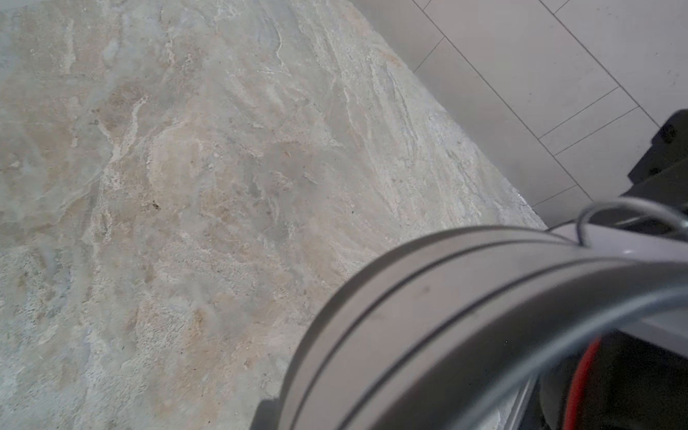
[INFO] closer to viewer the surface at x=82, y=269 vs the surface at x=359, y=34: surface at x=82, y=269
[INFO] farther from camera (the surface at x=411, y=197 vs the surface at x=137, y=325): surface at x=411, y=197
[INFO] the surface at x=69, y=193 depth value (cm): 28.8
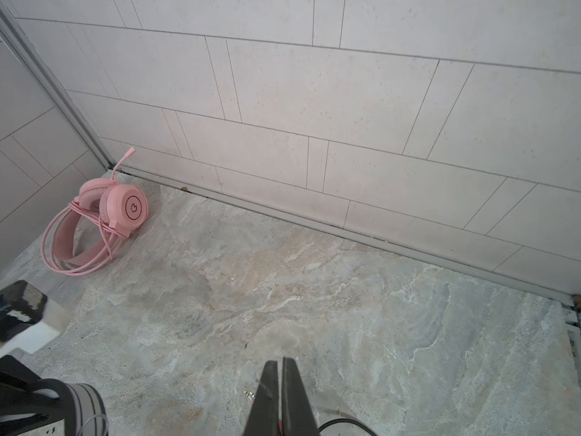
[INFO] closer to viewer the surface at x=470, y=16 vs the pink headphones located at x=113, y=215: surface at x=470, y=16
[INFO] farther from camera (the surface at x=102, y=319 vs the surface at x=368, y=409): surface at x=102, y=319
[INFO] the surface at x=311, y=254 depth value (cm): 53.1
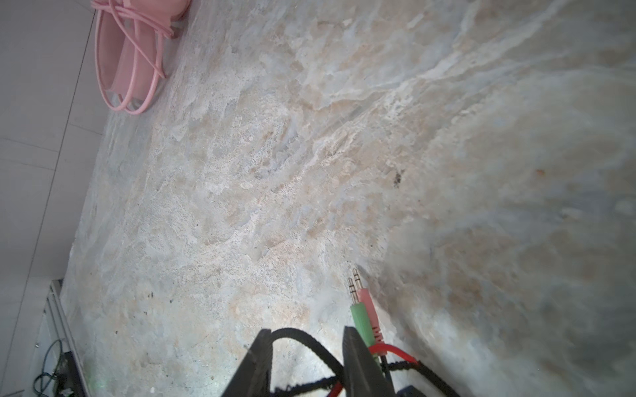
[INFO] closer to viewer the surface at x=471, y=287 vs the pink headphones located at x=120, y=68: surface at x=471, y=287
[INFO] farther from camera (the surface at x=378, y=26 vs the surface at x=482, y=306): surface at x=378, y=26
[INFO] the surface at x=468, y=347 depth value (cm): 11.7
